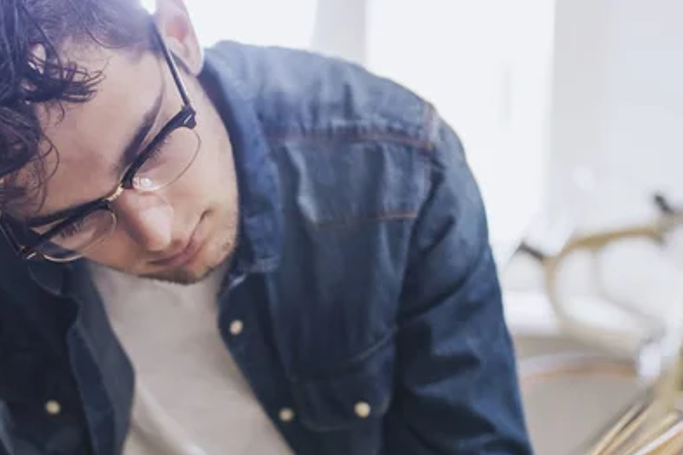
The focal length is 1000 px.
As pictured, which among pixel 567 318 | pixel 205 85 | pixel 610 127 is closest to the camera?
pixel 205 85

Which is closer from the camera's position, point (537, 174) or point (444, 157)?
point (444, 157)

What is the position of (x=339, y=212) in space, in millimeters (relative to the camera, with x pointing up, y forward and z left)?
(12, 791, 1)

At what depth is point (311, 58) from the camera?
863mm

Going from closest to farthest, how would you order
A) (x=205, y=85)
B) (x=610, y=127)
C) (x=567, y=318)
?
(x=205, y=85)
(x=567, y=318)
(x=610, y=127)

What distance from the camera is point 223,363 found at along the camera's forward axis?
821mm

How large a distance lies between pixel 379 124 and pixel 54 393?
1.11 ft

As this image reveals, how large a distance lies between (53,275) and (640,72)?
125 centimetres

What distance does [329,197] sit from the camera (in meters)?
0.80

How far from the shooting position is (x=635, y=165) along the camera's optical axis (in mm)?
1746

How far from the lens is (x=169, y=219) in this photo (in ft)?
2.17

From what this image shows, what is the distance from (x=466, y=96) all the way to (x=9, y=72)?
4.37ft

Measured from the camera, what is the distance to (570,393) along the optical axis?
167cm

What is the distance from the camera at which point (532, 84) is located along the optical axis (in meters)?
1.82

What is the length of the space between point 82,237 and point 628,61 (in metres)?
1.30

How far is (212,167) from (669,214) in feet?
2.86

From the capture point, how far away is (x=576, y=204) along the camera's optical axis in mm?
1794

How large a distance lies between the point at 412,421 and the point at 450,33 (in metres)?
1.12

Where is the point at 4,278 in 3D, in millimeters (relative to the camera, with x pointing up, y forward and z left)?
(-40, 774, 262)

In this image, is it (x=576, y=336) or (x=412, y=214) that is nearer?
(x=412, y=214)

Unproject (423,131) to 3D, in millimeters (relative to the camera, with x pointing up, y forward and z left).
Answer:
(77, 806, -66)

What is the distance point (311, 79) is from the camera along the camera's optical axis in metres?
0.83

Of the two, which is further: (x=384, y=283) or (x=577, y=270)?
(x=577, y=270)
